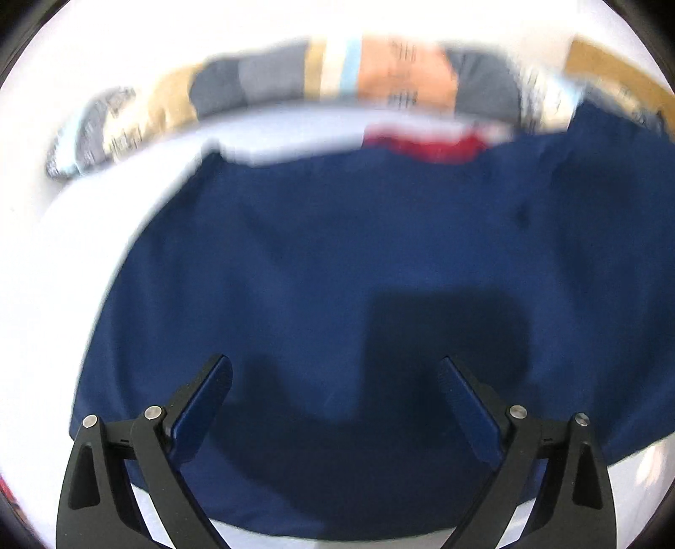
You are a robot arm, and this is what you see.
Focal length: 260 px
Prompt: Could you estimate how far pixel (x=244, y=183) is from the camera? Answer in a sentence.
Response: The estimated depth of pixel (x=244, y=183) from the camera is 8 inches.

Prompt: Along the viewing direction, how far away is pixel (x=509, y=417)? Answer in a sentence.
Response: Looking through the camera, pixel (x=509, y=417) is about 2 inches away.

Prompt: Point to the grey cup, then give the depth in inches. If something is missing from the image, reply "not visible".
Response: not visible

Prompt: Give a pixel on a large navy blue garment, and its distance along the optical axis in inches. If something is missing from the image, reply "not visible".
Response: (x=337, y=262), 6 inches

